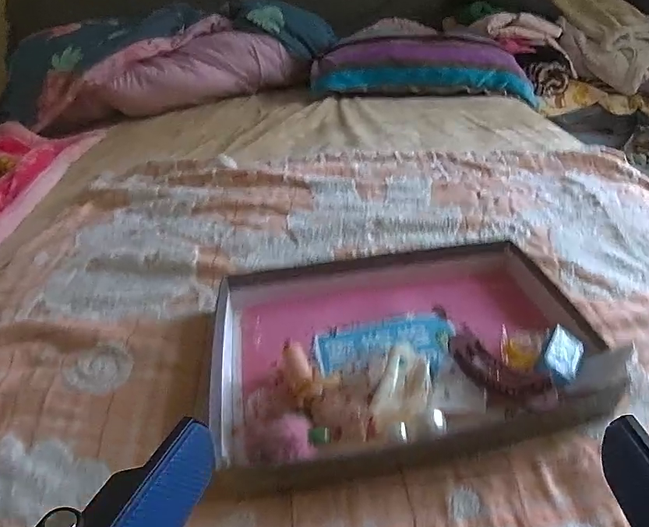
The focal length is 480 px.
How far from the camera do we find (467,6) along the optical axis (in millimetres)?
1686

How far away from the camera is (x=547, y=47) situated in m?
1.49

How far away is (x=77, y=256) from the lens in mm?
595

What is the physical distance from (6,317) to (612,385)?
63.3cm

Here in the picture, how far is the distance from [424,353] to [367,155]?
18.94 inches

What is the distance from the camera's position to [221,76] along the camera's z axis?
1.28 metres

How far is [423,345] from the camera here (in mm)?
400

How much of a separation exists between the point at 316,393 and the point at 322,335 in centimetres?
10.9

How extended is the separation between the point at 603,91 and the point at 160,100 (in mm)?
1537

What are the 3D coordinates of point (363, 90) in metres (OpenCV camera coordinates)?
(0.092, -0.461, 1.220)

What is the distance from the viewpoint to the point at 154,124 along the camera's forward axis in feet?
3.98

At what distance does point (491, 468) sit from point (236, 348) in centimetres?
24.2

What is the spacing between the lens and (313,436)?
0.30 metres

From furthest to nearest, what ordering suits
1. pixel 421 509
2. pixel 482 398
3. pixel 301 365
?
pixel 301 365
pixel 482 398
pixel 421 509

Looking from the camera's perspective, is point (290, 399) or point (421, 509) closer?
point (421, 509)

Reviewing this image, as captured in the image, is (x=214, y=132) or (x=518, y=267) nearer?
(x=518, y=267)

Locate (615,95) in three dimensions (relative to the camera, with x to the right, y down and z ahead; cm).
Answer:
(108.0, -67.0, 150.7)

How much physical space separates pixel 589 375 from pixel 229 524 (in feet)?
0.90

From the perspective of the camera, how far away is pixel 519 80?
1.23 meters

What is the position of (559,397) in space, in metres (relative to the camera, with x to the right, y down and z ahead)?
(0.168, 0.097, 0.307)

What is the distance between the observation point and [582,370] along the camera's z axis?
0.31 meters

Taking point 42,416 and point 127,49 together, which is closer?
point 42,416

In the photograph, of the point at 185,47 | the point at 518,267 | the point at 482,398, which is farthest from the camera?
the point at 185,47
